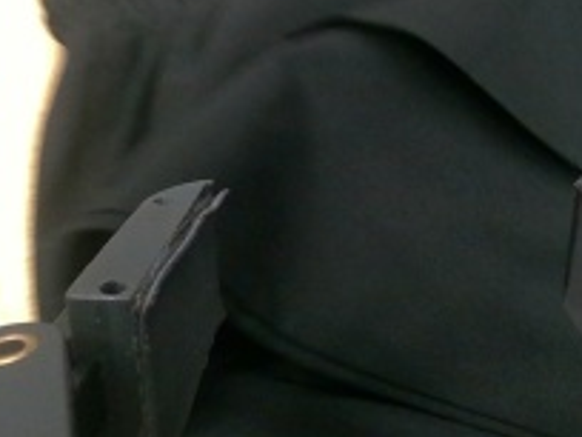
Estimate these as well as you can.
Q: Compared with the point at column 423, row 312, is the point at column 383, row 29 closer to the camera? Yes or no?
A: No.
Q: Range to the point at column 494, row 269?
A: About 16.3 cm.
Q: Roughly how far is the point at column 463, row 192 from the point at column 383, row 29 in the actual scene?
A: About 6.2 cm.
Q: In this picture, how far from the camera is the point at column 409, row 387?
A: About 14.0 cm.
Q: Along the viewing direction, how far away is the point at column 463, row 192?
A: About 17.6 cm.
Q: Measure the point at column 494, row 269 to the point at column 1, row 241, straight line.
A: About 14.4 cm.
